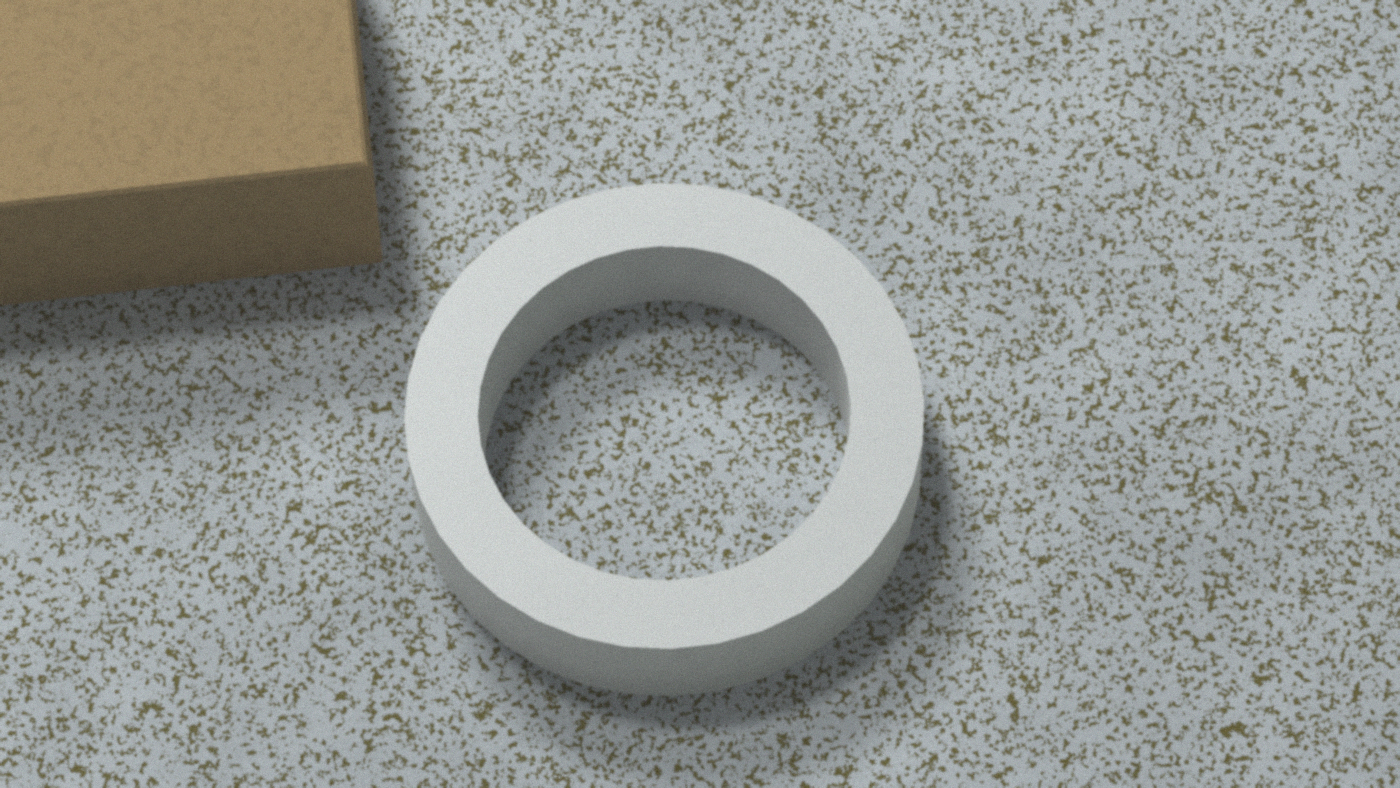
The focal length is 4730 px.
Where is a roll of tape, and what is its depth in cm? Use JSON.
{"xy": [648, 264], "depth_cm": 98.5}
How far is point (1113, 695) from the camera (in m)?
0.958
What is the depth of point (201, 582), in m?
0.972
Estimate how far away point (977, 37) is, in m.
1.028
